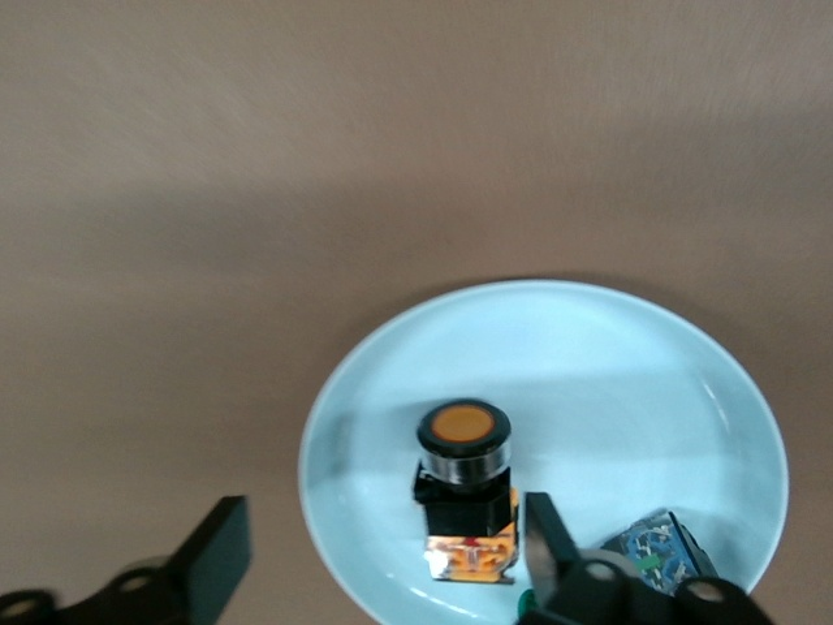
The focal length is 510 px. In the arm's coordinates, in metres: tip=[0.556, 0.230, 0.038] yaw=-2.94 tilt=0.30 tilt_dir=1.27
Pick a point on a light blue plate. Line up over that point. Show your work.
Light blue plate: pixel (585, 379)
Spot straight below the gripper: (412, 429)
Error right in the image ≈ 0.067 m
Error up in the image ≈ 0.027 m
Image right, in the arm's axes = (cos(yaw), sin(yaw)) = (cos(-2.94), sin(-2.94)) = (-0.980, -0.200)
Image up, in the arm's axes = (-sin(yaw), cos(yaw)) = (0.200, -0.980)
Move = error right × image right + error up × image up = 0.067 × (-0.980, -0.200) + 0.027 × (0.200, -0.980) = (-0.060, -0.040) m
New position = tip + move = (0.556, 0.230) + (-0.060, -0.040) = (0.496, 0.190) m
Length of the move = √((-0.060)² + (-0.040)²) = 0.072 m
Lined up to begin with (within 0.02 m)? 0.072 ≥ 0.02, so no
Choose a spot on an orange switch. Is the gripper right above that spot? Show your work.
Orange switch: pixel (465, 501)
Spot straight below the gripper: (412, 429)
Error right in the image ≈ 0.024 m
Error up in the image ≈ -0.010 m
Image right, in the arm's axes = (cos(yaw), sin(yaw)) = (cos(-2.94), sin(-2.94)) = (-0.980, -0.200)
Image up, in the arm's axes = (-sin(yaw), cos(yaw)) = (0.200, -0.980)
Move = error right × image right + error up × image up = 0.024 × (-0.980, -0.200) + (-0.010) × (0.200, -0.980) = (-0.026, 0.005) m
New position = tip + move = (0.556, 0.230) + (-0.026, 0.005) = (0.530, 0.235) m
Length of the move = √((-0.026)² + 0.005²) = 0.026 m
Lined up (within 0.02 m)? 0.026 ≥ 0.02, so no
